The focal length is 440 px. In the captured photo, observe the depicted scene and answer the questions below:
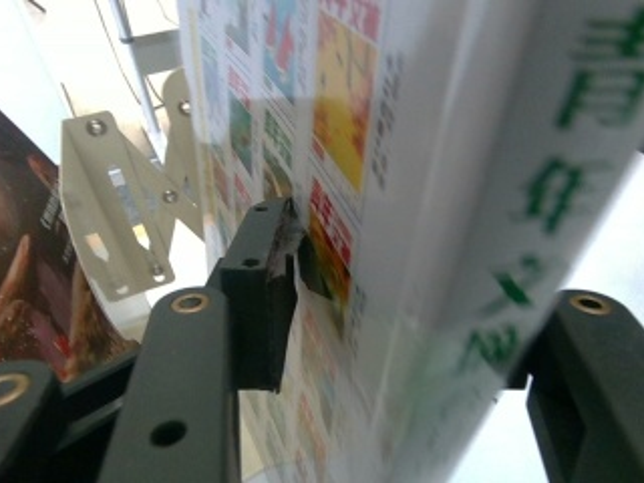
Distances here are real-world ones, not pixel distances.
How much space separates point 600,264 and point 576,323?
1.077 ft

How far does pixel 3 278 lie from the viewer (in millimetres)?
169

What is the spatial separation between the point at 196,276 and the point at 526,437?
25.3cm

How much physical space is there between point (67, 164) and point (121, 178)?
0.101 feet

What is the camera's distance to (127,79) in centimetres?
173.7

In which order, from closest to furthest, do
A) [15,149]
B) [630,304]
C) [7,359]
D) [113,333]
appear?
1. [7,359]
2. [15,149]
3. [113,333]
4. [630,304]

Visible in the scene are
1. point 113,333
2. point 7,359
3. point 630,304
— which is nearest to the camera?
point 7,359

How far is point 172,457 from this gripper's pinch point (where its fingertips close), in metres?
0.074

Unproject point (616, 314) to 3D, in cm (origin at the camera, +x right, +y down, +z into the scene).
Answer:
(4.8, 1.2, 6.9)

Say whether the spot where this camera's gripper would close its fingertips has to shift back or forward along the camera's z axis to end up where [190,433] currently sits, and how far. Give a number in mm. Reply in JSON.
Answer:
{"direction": "back", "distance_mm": 61}

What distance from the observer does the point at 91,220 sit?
9.90 inches

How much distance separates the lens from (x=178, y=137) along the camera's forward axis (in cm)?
25.2

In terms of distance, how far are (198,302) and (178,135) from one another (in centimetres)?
19.9

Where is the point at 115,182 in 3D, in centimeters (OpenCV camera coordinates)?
(-11.7, -3.4, 25.1)

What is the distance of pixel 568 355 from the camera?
64mm

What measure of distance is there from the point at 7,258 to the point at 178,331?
5.84 inches

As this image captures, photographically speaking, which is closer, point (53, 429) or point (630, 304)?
point (53, 429)

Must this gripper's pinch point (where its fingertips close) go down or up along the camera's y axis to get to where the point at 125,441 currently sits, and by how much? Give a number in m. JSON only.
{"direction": "down", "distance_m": 0.021}

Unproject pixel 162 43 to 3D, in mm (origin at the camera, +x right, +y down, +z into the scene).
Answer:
(-600, -747, 1657)

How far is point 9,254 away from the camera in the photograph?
17.7cm

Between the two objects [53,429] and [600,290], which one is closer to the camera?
[53,429]

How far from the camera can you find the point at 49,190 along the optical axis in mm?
221

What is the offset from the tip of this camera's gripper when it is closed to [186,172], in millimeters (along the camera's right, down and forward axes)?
(-96, -44, 157)

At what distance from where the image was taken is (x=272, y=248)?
3.30 inches

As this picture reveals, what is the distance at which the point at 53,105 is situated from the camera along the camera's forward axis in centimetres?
157.9

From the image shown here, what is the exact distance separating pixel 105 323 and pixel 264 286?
0.611ft

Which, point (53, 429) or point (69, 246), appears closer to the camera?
point (53, 429)
